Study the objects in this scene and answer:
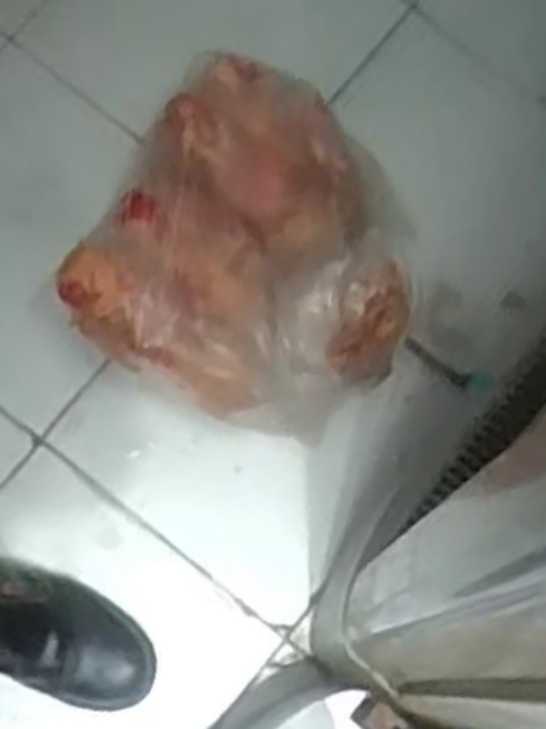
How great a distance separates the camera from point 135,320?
3.490ft

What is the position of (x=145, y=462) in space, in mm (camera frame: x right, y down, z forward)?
(-129, 99, 1222)

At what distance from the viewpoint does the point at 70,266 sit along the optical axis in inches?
44.19

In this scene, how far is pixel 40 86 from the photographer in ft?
4.212

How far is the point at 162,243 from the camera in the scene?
1090mm

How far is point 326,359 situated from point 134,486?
0.920ft

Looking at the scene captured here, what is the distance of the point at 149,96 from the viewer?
52.89 inches

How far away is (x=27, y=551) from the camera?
1.170 meters

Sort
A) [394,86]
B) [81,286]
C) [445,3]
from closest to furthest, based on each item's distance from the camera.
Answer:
[81,286] → [394,86] → [445,3]

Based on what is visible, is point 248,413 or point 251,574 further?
point 251,574

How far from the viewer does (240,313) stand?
1.109m

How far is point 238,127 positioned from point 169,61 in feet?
0.903

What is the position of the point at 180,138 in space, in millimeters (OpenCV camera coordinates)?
(-82, -199, 1080)

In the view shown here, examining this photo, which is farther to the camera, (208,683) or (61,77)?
(61,77)

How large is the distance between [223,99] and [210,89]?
16 millimetres

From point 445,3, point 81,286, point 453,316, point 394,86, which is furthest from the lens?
point 445,3

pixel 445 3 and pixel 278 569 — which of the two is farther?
pixel 445 3

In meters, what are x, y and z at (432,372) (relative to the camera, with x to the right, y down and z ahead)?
(0.160, 0.008, 1.237)

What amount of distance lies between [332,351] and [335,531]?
0.253m

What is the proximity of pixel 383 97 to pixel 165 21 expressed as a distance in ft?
0.820

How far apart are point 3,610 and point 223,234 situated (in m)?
0.383

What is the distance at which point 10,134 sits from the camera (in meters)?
1.290

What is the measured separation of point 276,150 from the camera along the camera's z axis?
109.5cm
